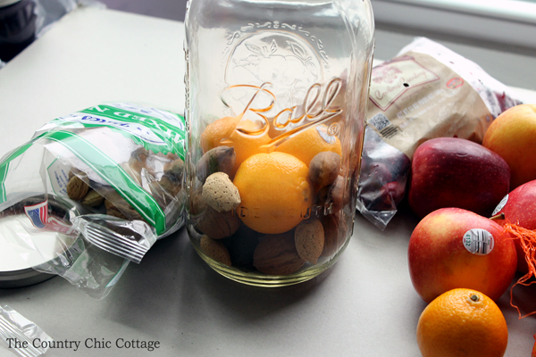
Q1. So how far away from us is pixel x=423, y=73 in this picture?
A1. approx. 57.7 cm

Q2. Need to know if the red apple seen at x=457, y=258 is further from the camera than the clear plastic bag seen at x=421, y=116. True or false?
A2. false

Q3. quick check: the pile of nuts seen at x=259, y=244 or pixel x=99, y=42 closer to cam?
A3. the pile of nuts seen at x=259, y=244

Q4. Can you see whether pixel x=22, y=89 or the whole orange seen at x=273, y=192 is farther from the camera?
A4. pixel x=22, y=89

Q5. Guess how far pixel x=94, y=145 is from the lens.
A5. approx. 43.9 cm

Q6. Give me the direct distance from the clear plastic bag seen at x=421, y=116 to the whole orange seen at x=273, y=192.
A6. approx. 20.7 cm

